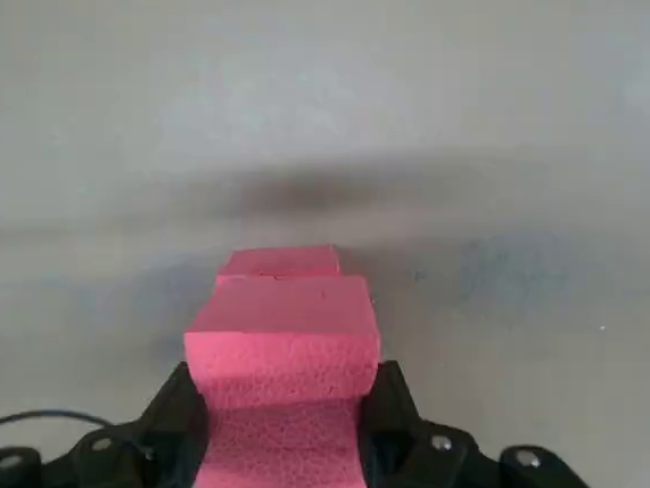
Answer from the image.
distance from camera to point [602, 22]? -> Somewhere near 256 millimetres.
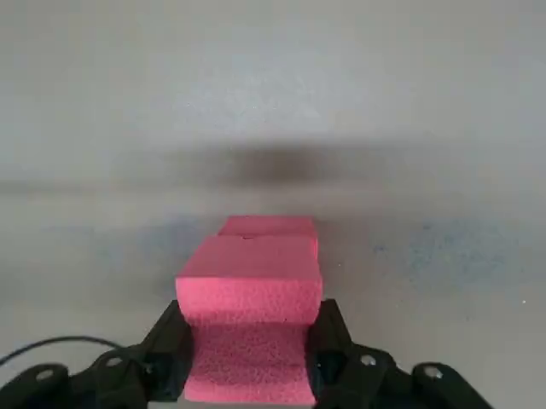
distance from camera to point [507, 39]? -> Somewhere near 223 millimetres.
